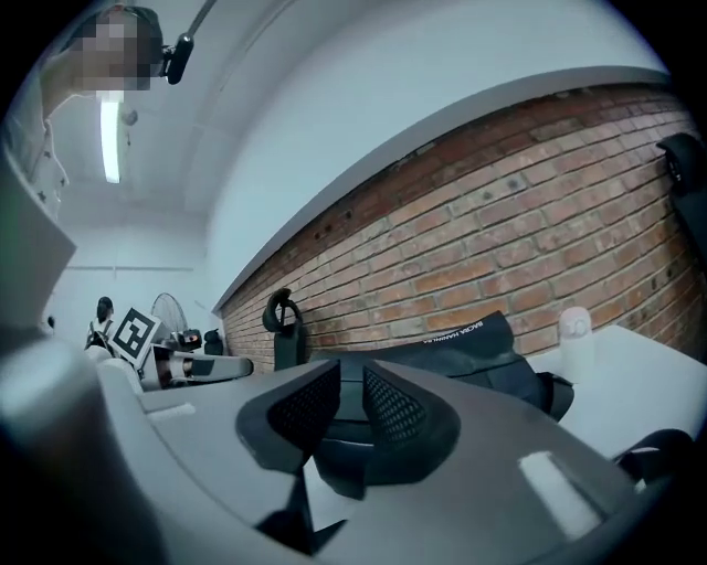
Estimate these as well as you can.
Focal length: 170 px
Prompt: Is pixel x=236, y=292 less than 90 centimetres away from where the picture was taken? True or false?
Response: False.

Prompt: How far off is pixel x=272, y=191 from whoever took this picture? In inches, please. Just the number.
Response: 30

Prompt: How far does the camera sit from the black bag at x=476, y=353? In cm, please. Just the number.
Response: 15

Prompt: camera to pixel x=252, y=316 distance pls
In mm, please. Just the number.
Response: 1249

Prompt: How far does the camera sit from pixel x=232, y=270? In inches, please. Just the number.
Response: 45

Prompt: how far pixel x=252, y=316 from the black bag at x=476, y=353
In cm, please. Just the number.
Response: 148

